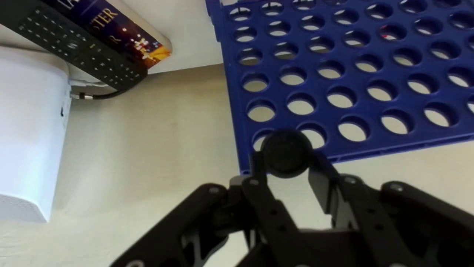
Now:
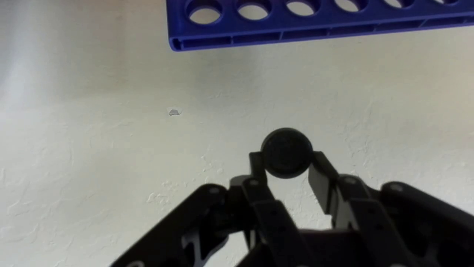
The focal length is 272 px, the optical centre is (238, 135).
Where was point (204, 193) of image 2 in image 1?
on the gripper
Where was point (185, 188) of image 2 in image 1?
out of view
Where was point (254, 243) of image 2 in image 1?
on the gripper
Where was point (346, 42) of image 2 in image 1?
hidden
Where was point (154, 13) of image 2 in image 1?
[204, 117]
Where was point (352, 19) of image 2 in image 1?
[403, 140]
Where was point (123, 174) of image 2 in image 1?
out of view
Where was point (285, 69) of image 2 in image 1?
hidden
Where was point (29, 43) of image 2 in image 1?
[99, 153]
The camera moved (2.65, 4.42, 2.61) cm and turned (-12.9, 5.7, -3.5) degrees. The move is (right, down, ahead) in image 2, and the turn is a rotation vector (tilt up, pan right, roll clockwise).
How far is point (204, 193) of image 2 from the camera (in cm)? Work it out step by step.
Match in image 1: it moves with the camera, so can't triangulate
Estimated depth ≈ 11.6 cm
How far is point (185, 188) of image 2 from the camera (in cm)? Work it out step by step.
Match in image 1: out of view, so can't triangulate
Estimated depth ≈ 33.6 cm
